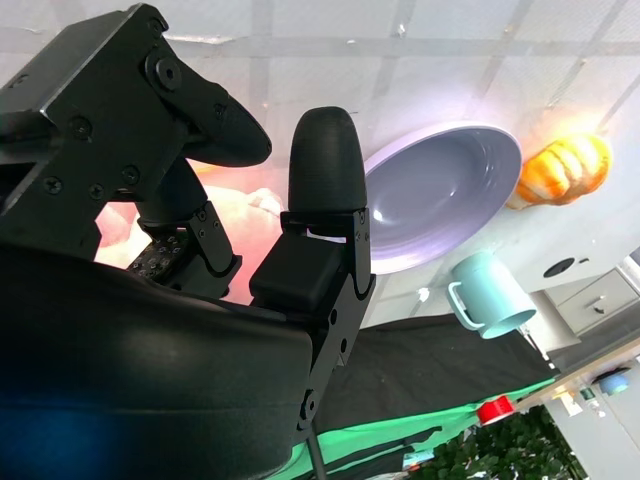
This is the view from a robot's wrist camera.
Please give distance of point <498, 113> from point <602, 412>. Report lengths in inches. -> 97.8in
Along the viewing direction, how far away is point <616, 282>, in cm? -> 176.5cm
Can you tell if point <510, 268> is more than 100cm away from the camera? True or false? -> false
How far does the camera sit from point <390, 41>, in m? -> 0.248m
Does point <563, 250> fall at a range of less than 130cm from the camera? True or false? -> true
